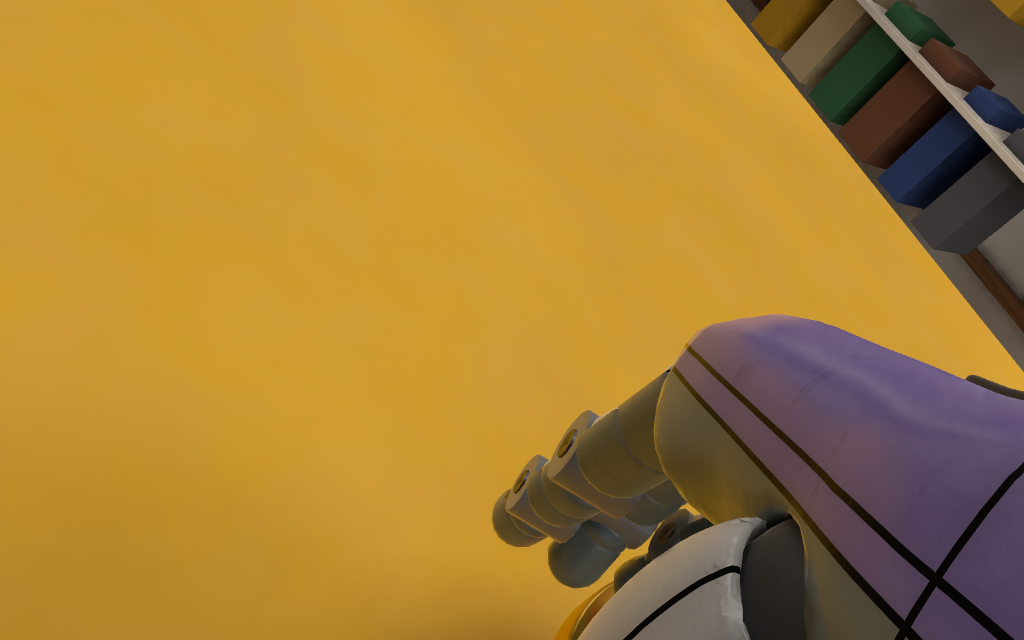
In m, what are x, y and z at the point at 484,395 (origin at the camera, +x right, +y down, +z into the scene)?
(-0.010, 0.028, 0.345)

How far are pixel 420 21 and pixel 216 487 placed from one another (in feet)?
1.101

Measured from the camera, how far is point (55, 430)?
243 millimetres

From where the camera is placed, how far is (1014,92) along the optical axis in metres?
2.890

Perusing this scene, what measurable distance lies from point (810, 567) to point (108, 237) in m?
0.270

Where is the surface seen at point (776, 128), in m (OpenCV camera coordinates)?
(0.214, -0.155, 0.743)

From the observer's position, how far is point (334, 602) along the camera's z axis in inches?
10.09

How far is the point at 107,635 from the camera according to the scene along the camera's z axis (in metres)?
0.218

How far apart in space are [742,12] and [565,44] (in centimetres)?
336.4

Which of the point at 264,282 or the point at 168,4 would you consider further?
the point at 168,4

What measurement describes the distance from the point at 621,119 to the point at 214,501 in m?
0.402

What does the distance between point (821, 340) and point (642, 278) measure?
1.163 feet

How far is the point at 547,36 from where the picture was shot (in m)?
0.602

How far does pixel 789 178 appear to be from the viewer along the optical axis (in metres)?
0.684

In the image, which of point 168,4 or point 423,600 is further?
point 168,4

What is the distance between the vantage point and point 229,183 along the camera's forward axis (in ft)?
1.124

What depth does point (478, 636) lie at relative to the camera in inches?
10.83

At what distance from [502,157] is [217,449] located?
248mm

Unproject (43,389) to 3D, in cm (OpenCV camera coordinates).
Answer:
(-12.7, 1.9, 24.9)

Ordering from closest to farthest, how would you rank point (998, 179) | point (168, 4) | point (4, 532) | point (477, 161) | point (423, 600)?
point (4, 532)
point (423, 600)
point (168, 4)
point (477, 161)
point (998, 179)

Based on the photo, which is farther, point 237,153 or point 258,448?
point 237,153

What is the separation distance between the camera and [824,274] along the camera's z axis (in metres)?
0.603

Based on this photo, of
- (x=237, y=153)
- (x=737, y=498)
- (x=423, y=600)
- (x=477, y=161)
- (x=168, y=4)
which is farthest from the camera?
(x=477, y=161)
